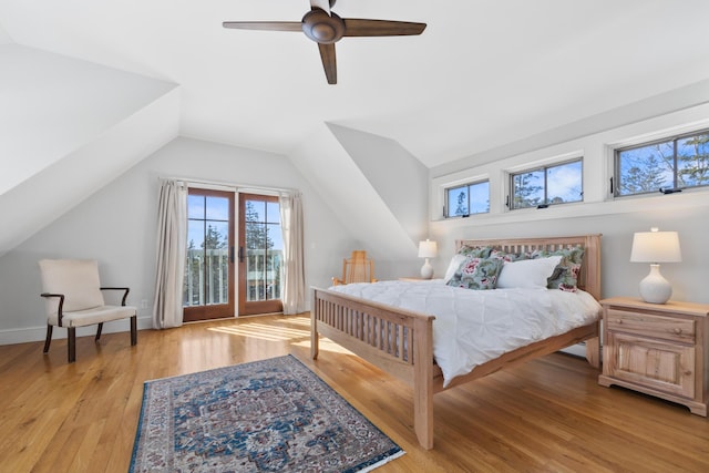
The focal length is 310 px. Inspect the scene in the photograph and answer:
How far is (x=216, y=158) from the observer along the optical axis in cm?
462

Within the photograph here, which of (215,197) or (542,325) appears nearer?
(542,325)

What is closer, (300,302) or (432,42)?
(432,42)

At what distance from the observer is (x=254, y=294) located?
4.98m

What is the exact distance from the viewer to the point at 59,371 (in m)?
2.69

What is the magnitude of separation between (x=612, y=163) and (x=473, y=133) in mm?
1462

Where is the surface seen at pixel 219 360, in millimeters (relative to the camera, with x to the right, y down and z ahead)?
(-1289, 1188, 2992)

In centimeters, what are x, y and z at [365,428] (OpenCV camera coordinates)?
(6, 113, 185)

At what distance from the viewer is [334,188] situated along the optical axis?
5039mm

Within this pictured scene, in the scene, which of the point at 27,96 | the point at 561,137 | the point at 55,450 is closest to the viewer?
the point at 55,450

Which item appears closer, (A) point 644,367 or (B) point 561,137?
(A) point 644,367

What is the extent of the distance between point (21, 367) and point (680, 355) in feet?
17.0

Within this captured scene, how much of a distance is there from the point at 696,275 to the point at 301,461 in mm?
3186

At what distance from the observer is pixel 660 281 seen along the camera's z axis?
2322mm

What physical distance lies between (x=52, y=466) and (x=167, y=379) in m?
1.02

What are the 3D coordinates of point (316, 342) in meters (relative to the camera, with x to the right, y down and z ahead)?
(-0.37, 1.04, 3.04)

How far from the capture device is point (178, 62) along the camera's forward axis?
8.59 feet

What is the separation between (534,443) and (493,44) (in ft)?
8.88

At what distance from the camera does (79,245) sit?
12.4 feet

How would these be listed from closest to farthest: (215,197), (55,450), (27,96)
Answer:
(55,450)
(27,96)
(215,197)

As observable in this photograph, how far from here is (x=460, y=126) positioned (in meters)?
3.83

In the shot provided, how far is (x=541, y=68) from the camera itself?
2.69 m

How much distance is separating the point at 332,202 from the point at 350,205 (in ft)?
1.56
